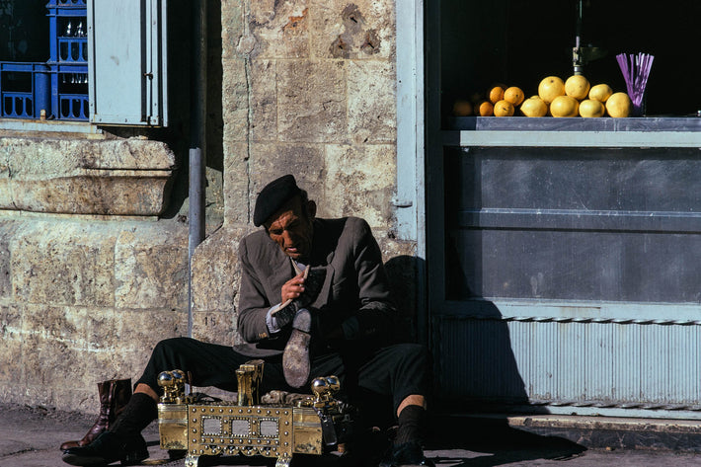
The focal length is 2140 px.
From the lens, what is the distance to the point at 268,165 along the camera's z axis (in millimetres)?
10437

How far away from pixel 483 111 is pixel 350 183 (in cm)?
74

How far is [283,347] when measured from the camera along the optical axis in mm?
9660

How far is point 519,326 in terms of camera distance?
33.9 ft

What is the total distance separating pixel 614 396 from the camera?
401 inches

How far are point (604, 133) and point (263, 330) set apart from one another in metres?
1.93

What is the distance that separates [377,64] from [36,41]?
2.93 metres

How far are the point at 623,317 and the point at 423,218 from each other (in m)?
1.06

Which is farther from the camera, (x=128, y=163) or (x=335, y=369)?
(x=128, y=163)

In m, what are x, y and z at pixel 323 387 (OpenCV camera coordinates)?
(-0.11, 0.64, 8.90)

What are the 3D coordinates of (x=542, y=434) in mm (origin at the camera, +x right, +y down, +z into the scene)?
(901, 945, 10060)

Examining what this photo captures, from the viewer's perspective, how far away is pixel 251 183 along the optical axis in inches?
414

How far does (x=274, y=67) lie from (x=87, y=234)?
5.79 feet

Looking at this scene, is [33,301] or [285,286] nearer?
[285,286]

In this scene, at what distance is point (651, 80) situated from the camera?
11544 mm

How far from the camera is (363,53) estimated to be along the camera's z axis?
10144mm

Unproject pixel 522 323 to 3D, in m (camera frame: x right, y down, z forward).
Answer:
(0.83, 0.43, 10.32)

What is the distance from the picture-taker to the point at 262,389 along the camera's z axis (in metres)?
9.50

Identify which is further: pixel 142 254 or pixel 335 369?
pixel 142 254

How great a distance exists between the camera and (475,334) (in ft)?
34.2

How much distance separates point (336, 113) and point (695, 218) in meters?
1.77
